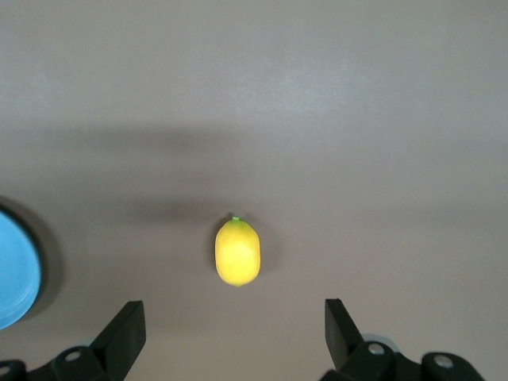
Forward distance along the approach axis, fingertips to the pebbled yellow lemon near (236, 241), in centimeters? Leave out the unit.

21.0

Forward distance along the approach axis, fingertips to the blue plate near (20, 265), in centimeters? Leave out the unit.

24.2

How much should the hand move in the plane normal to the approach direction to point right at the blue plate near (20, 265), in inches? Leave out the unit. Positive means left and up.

[12.0, -2.7]

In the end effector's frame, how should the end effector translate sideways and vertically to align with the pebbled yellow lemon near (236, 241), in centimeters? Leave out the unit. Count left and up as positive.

[1.0, -2.5]

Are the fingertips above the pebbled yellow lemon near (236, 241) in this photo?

no

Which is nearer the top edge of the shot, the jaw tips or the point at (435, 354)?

the jaw tips

